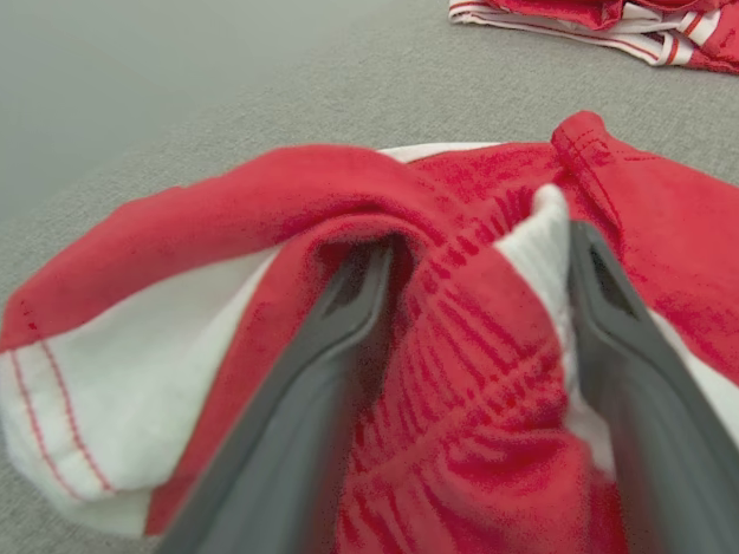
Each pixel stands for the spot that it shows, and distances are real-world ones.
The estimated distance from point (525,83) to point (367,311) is 26.3 cm.
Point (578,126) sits 21.6 cm from the camera.
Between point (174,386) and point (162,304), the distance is 1.5 cm.
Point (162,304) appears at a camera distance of 11.0 cm.
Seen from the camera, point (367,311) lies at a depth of 8.5 cm.
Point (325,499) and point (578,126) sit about 18.9 cm from each other.
